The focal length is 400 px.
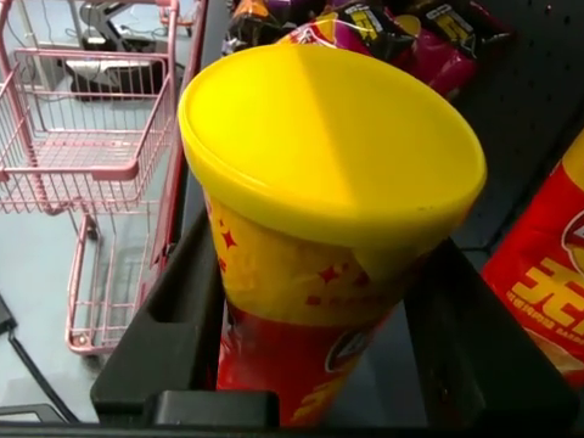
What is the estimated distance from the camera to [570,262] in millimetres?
169

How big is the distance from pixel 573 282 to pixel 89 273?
59.66 inches

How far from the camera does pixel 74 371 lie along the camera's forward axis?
1.176m

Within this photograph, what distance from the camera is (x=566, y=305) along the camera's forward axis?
0.178 metres

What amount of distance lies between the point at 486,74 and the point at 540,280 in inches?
11.01

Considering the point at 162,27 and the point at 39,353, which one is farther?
the point at 162,27

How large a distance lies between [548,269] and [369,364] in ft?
0.467

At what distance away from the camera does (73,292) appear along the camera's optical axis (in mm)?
1216

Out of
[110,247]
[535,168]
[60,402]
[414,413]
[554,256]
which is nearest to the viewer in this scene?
[554,256]

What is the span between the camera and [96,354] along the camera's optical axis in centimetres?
114.1

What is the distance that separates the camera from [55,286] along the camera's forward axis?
1.396 metres

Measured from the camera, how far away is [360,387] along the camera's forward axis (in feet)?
0.874

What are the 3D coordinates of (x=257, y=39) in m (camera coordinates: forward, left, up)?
(0.591, 0.052, 0.268)

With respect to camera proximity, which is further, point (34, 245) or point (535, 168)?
point (34, 245)

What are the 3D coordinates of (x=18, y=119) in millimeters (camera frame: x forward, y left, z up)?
(964, 683, 248)

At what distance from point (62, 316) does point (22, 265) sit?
32.5cm

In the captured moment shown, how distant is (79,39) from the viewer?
248.8 cm
